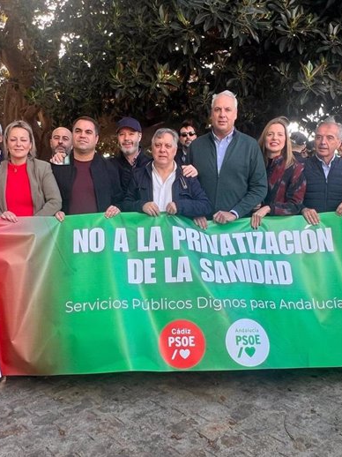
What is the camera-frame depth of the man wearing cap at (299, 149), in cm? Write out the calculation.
Edge pixels: (298, 131), (302, 162)
Actual span parallel to the image plane: about 38.1 cm
Apparent span = sqrt((302 - 298)^2 + (162 - 131)^2) = 31 px
Focal length: about 440 px
Distance from the camera = focal length * actual span / apparent span = 440 * 38.1 / 31 = 540.8 cm
